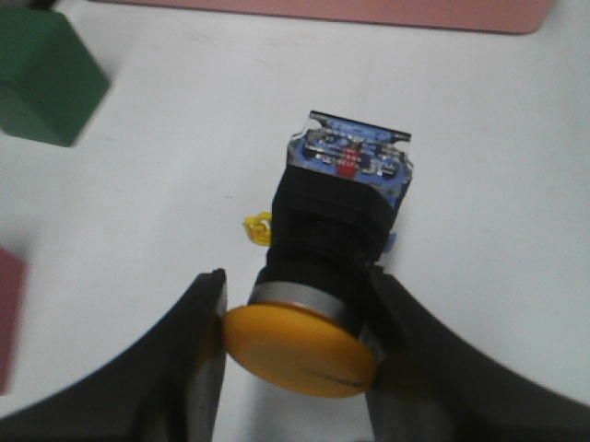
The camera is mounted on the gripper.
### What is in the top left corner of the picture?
A green block

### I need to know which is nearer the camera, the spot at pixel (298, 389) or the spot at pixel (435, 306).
The spot at pixel (298, 389) is closest.

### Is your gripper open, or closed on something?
It is closed around an object with an orange end.

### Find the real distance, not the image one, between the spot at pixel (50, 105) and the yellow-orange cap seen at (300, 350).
My estimate is 8.1 in.

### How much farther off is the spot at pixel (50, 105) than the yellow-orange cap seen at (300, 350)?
It's 5.5 in farther away.

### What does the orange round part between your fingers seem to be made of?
It seems to be made of plastic.

